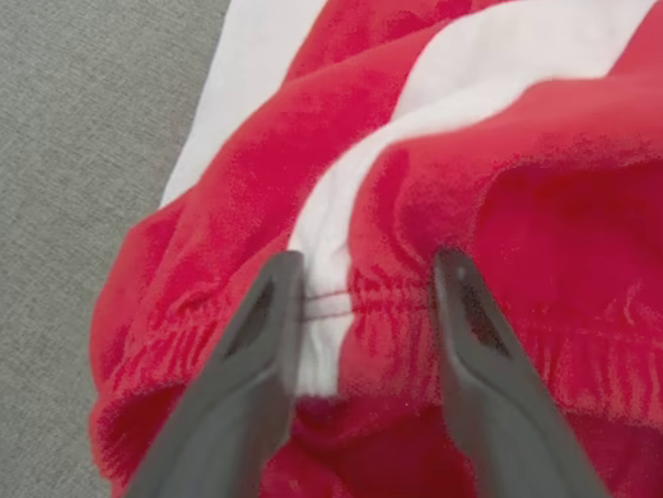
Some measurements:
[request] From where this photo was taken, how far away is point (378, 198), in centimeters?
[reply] 10.3 cm
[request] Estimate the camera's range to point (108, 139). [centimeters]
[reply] 20.2 cm
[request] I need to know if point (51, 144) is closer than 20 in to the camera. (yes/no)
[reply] yes
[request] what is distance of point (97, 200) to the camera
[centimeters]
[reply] 19.2 cm
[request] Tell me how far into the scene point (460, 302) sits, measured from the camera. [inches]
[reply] 3.4 in
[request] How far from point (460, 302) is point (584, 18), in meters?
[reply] 0.077 m
